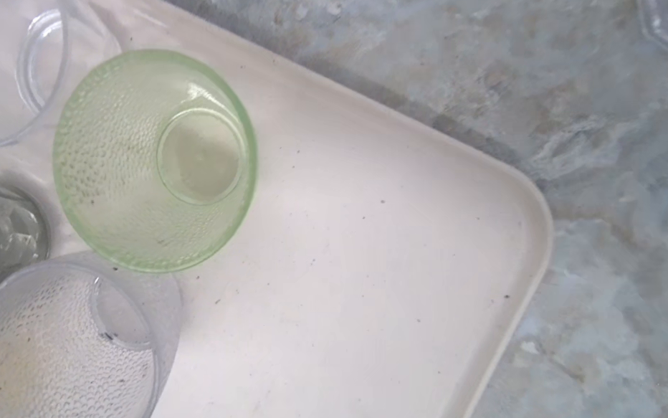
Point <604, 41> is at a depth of 0.25 metres.
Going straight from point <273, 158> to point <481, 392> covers 0.15 metres.
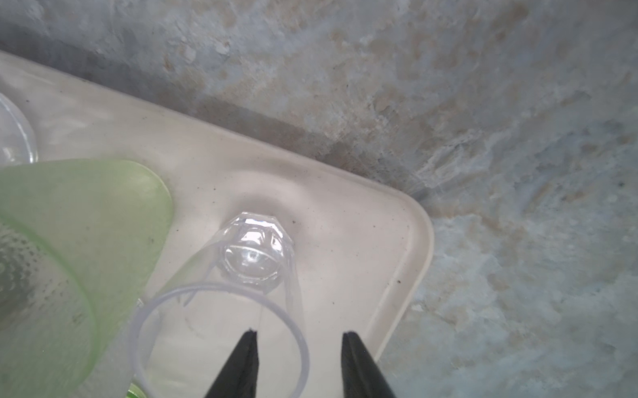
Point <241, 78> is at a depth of 0.13 metres.
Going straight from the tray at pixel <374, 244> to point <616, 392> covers 0.22 metres.
